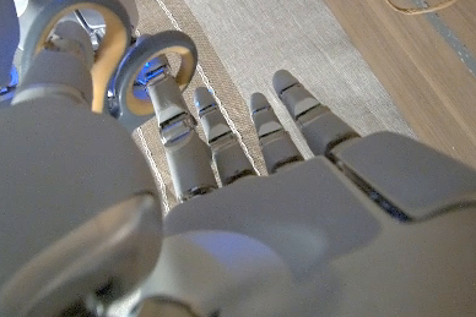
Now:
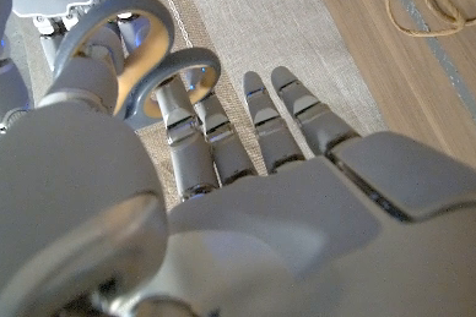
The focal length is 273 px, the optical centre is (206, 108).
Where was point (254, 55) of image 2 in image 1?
[259, 61]
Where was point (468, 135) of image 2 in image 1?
out of view
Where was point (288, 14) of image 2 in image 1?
[289, 16]
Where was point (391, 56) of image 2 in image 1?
[397, 43]
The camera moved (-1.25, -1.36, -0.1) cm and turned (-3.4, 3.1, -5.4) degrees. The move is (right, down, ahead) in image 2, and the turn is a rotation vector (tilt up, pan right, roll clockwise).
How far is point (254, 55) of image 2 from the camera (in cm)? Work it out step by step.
In image 1: (259, 61)
Lens distortion: small
Corrected for the turn = (259, 61) rotated by (3.4, -3.1, 5.4) degrees = (249, 49)
Parallax in y = 49 - 55 = -6 px, too small to triangulate
Estimated depth ≈ 61.3 cm
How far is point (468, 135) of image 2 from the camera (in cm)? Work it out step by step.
In image 1: out of view, so can't triangulate
Estimated depth ≈ 27.8 cm
